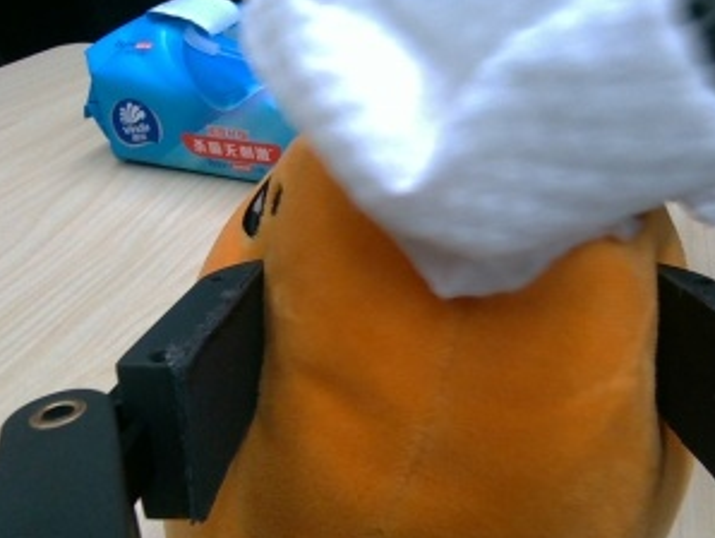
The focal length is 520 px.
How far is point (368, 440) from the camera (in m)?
0.077
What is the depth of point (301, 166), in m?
0.084
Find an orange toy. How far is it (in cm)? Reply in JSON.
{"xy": [457, 428], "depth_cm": 7.5}
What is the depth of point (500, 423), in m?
0.074
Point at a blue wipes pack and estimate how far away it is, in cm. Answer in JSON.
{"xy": [181, 106], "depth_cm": 28.5}
